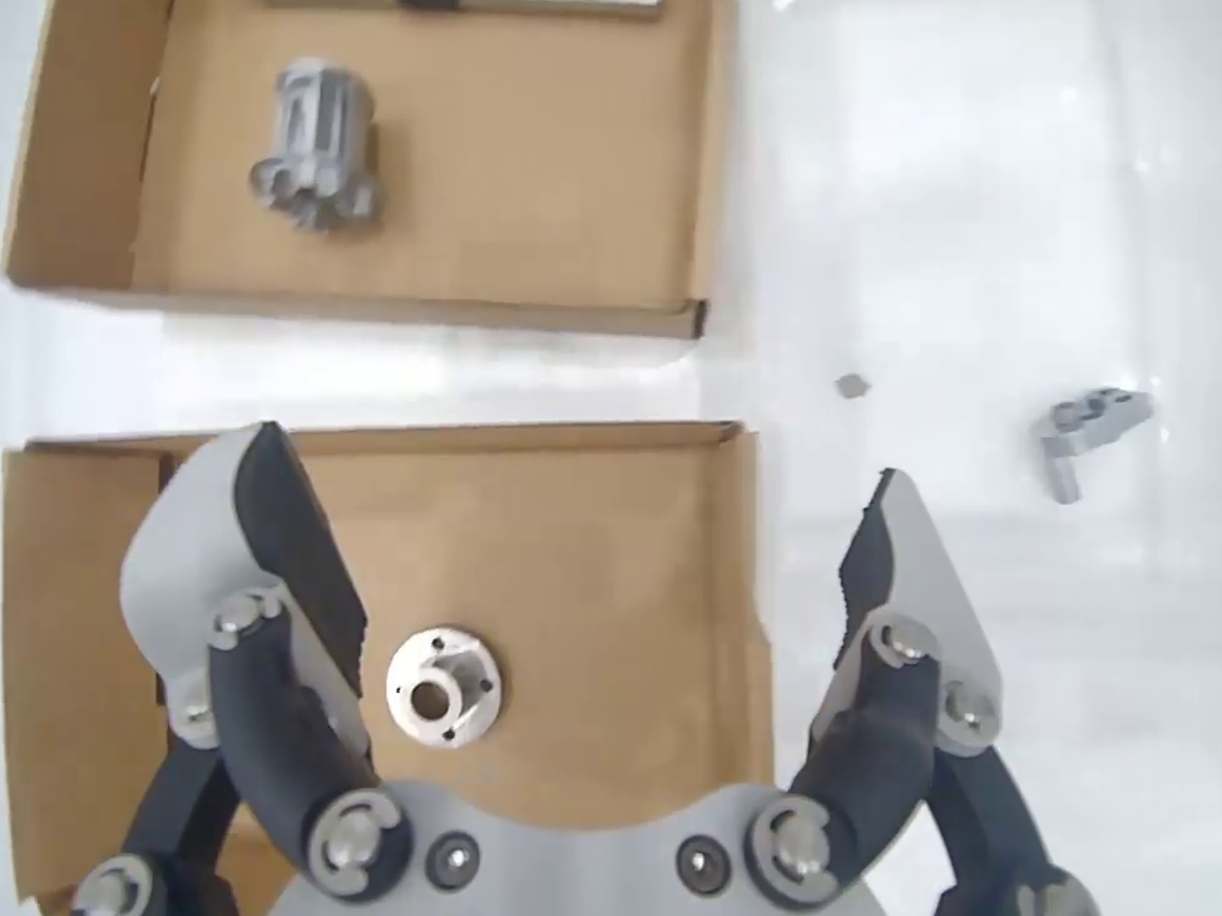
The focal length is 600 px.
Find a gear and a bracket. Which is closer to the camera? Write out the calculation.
Gear: pixel (318, 164), depth: about 26.4 cm
Bracket: pixel (1092, 420), depth: about 23.0 cm
Depths: 23.0 < 26.4
Closer: bracket
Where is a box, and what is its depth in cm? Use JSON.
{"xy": [612, 584], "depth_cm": 27.1}
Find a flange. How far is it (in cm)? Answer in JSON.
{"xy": [441, 691], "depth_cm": 27.8}
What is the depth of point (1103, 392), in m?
0.237
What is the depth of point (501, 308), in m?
0.246
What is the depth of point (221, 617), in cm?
8.4
